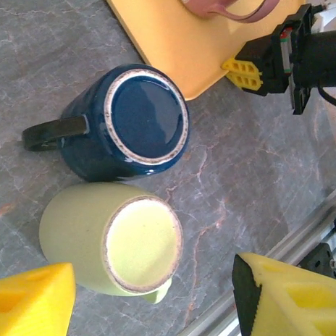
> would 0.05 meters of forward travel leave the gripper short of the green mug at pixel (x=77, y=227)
Yes.
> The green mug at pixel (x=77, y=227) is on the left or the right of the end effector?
For the green mug at pixel (x=77, y=227), it's left.
